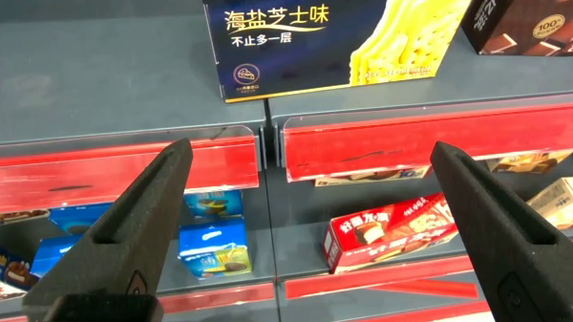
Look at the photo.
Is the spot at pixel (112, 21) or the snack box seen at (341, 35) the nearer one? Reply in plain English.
The snack box seen at (341, 35) is the nearer one.
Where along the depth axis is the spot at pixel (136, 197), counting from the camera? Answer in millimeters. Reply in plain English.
Around 93 mm.
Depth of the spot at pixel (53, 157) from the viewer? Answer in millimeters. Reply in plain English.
About 208 mm.
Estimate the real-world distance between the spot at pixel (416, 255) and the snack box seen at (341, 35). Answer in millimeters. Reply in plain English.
Around 487 mm.
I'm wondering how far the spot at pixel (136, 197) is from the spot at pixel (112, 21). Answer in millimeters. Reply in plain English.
254 mm or so.
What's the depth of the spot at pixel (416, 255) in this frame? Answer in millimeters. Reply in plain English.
The camera is 562 mm from the spot at pixel (416, 255).
